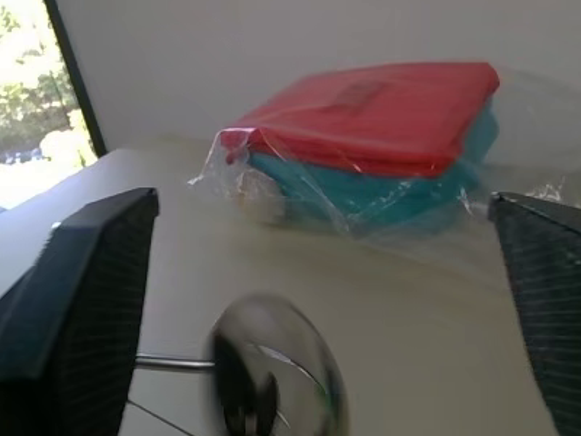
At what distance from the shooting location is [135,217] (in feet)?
0.28

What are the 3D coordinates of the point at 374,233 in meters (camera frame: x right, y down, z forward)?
(0.068, 0.012, 0.488)

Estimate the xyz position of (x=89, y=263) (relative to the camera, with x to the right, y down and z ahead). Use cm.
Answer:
(-2.5, 0.6, 6.9)

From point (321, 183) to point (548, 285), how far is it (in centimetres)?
41.6

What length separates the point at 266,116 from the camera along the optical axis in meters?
0.56

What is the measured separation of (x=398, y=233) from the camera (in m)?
0.48

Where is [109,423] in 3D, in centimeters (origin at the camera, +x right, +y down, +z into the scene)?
(-2.3, 2.6, 7.4)

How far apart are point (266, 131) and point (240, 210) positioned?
0.283 ft

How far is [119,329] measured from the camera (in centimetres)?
7.7

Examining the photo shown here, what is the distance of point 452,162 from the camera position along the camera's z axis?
0.47m

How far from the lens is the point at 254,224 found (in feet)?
1.82

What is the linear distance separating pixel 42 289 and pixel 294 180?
1.488 feet

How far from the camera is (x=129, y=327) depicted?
0.08 m

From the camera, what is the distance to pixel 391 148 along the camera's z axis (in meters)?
0.46

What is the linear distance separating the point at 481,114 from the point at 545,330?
472mm

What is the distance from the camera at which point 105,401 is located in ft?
0.23
